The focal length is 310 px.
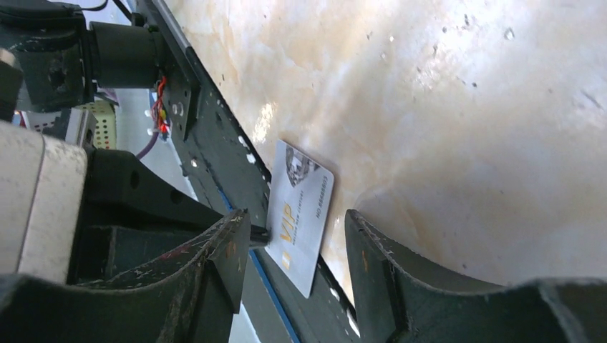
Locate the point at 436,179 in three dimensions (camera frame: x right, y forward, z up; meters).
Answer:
(0.048, 0.112, -0.002)

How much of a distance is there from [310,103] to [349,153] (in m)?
0.037

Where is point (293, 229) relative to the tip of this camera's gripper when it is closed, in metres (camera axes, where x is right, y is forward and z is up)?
(-0.002, 0.041, -0.014)

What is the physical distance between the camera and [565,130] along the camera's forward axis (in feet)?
0.265

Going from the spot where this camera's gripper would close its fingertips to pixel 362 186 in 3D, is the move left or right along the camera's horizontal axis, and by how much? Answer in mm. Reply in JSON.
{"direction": "right", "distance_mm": 31}

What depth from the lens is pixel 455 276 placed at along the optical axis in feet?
0.245

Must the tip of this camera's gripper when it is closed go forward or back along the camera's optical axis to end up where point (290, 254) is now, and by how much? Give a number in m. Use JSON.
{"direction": "forward", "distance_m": 0.048}

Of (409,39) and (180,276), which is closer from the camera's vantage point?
(180,276)

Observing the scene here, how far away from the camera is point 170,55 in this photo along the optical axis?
0.297 metres

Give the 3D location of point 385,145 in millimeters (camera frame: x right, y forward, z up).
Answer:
(34, 128, 12)

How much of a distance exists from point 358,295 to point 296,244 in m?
0.075

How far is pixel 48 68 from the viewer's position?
0.826 feet

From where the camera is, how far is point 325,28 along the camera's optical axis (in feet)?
0.475

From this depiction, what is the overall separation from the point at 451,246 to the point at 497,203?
2.4 centimetres

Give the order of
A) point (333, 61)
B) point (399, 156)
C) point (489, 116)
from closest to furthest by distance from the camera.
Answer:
point (489, 116) < point (399, 156) < point (333, 61)

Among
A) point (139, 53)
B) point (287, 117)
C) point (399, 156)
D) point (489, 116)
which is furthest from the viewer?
point (139, 53)

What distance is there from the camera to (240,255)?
0.129m

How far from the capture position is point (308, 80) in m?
0.160

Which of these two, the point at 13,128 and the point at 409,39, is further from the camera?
the point at 409,39

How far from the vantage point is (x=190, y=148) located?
30.9 centimetres

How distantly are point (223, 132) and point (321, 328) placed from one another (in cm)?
16.2

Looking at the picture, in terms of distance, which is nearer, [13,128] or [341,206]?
[13,128]

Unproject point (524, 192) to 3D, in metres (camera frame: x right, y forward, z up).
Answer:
(0.065, 0.091, -0.006)

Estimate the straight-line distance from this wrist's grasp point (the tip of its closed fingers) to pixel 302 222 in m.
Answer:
0.034

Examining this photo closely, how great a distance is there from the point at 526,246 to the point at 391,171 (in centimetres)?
5.2

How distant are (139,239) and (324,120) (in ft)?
0.325

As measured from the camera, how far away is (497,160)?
0.095 m
